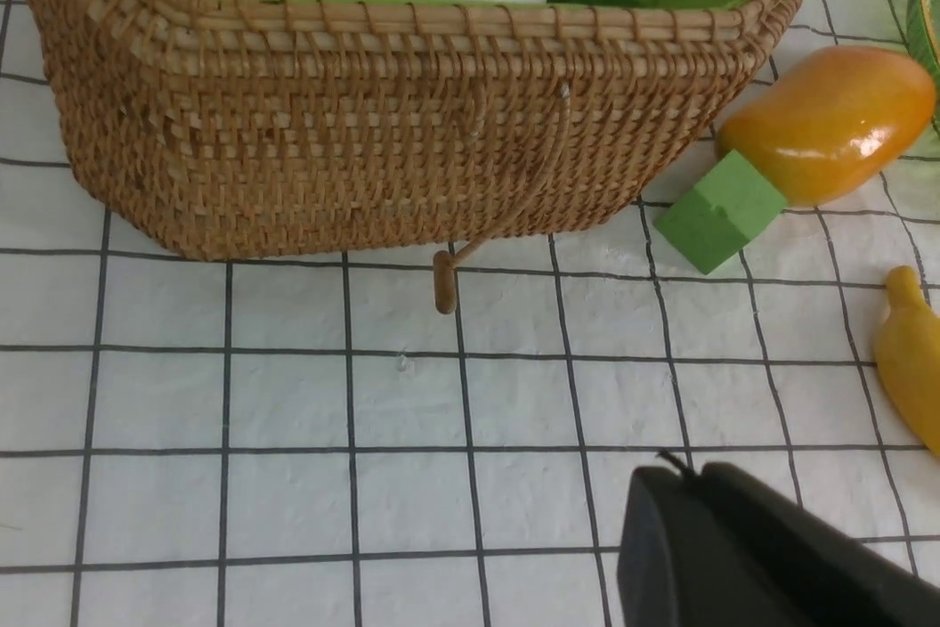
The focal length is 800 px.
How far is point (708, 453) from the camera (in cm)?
33.9
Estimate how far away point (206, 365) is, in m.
0.31
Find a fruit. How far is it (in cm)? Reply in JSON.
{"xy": [843, 112], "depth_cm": 35.9}
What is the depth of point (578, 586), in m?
0.31
